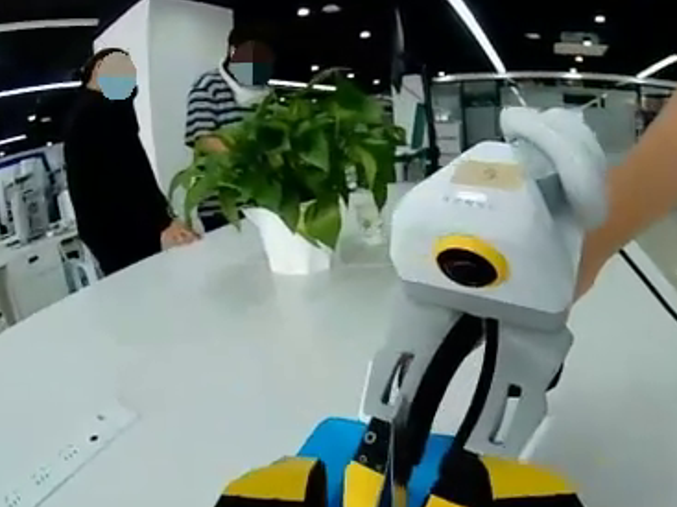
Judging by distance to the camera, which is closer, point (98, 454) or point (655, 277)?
point (98, 454)

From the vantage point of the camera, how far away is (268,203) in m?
0.55

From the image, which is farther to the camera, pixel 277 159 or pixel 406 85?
pixel 406 85

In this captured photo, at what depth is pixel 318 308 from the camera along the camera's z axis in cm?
53.0

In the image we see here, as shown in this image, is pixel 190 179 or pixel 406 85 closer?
pixel 190 179

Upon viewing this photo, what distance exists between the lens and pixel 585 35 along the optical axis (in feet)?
12.57

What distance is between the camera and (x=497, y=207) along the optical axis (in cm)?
11.8

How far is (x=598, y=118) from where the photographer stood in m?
4.38

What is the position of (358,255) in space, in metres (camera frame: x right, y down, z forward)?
(0.039, 0.003, 0.751)

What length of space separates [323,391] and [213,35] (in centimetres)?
374.5

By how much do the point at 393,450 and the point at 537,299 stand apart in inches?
3.35

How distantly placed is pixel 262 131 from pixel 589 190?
55.6 cm

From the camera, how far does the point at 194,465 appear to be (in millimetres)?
263

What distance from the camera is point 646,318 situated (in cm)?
35.7

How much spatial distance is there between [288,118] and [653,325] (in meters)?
0.60

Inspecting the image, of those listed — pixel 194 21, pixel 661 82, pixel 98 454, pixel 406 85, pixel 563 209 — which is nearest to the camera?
pixel 563 209

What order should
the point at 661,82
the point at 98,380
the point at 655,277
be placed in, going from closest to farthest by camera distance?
1. the point at 98,380
2. the point at 655,277
3. the point at 661,82

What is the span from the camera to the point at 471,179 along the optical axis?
5.02 inches

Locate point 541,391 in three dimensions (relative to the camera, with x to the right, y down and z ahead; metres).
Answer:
(0.082, 0.056, 0.136)

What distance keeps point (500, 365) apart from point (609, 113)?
5.92 meters

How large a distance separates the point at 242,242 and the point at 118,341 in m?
0.53

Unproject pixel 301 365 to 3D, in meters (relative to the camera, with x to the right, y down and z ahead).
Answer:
(-0.040, 0.116, 0.393)

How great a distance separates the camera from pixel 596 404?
25.3 centimetres
